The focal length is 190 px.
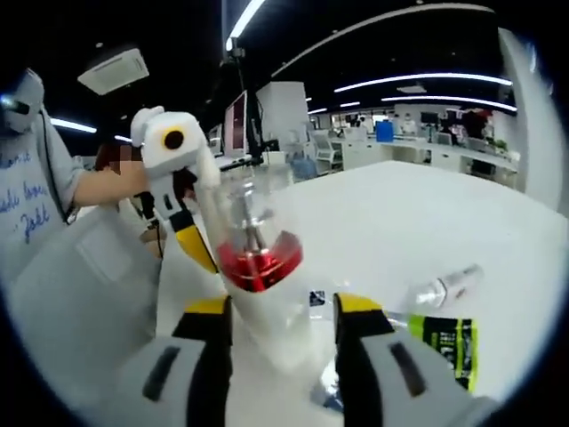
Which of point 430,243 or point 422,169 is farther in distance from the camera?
point 422,169

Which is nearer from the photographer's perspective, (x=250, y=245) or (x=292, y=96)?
(x=250, y=245)

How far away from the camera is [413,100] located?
3466mm

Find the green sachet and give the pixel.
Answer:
[446,342]

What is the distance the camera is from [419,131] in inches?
133.13

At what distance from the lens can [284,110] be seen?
415.1cm

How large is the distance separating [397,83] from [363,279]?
5553 mm

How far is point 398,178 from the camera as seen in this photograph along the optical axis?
594mm

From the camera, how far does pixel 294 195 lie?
1.876 ft

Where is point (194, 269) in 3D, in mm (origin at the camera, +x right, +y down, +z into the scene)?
(-153, 98, 287)

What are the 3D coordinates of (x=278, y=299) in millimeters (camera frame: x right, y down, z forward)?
(-2, 42, 83)

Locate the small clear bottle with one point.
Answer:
(445, 286)

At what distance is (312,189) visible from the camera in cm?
60.3

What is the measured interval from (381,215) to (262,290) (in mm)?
358

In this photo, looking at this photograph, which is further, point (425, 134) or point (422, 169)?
point (425, 134)

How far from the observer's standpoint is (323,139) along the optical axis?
3.274m

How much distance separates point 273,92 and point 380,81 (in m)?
2.798

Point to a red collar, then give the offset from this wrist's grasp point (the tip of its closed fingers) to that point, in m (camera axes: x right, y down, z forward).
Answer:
[257,253], offset (-0.022, -0.038, -0.051)

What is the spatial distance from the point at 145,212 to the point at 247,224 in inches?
67.80

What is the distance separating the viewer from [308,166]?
3460 millimetres
